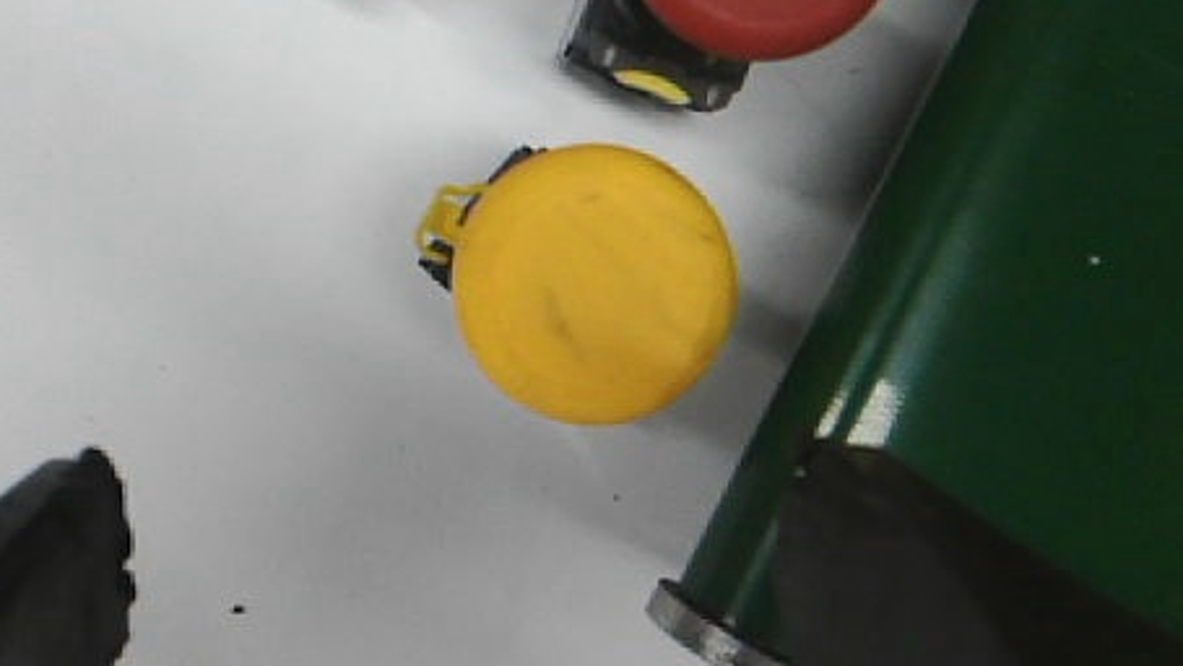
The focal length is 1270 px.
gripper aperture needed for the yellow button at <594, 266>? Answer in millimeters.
38 millimeters
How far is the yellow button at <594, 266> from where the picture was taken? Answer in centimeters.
17.0 centimeters
